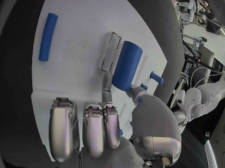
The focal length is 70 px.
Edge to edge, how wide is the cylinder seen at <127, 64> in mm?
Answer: 31 mm
